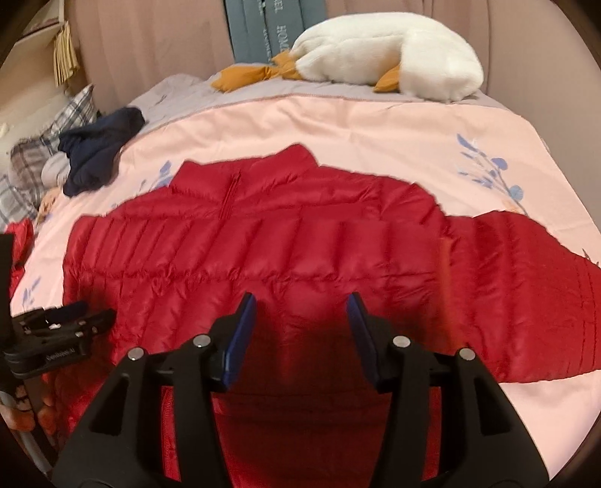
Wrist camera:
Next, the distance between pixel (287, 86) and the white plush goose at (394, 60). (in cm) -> Just about 25.0 cm.
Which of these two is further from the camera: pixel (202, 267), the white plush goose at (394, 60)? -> That's the white plush goose at (394, 60).
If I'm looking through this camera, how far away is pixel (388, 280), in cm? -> About 13.7 cm from the camera.
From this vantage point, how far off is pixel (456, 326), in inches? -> Looks like 4.7 in.
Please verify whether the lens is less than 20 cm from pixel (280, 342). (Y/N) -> Y
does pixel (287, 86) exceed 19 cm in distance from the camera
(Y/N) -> Y
